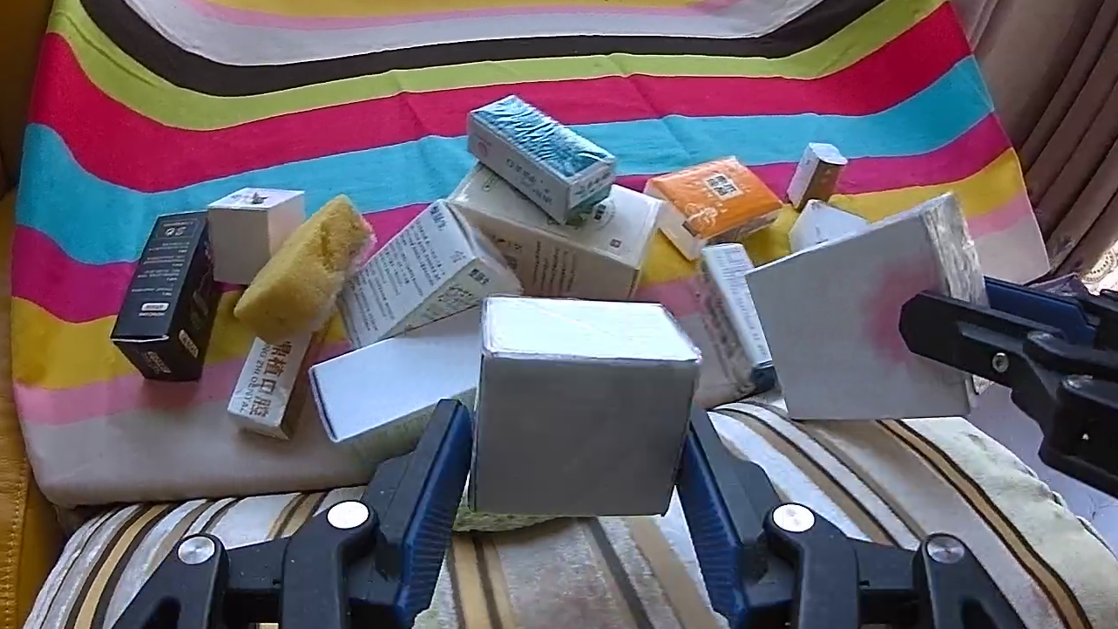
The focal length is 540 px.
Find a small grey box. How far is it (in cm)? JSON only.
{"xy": [584, 399], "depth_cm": 9.9}
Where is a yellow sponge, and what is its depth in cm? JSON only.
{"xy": [288, 297], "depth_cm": 18.8}
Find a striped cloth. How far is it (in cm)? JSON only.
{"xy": [313, 37], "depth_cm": 43.8}
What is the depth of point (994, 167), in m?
0.41
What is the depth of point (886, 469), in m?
0.16
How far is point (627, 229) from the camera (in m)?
0.24
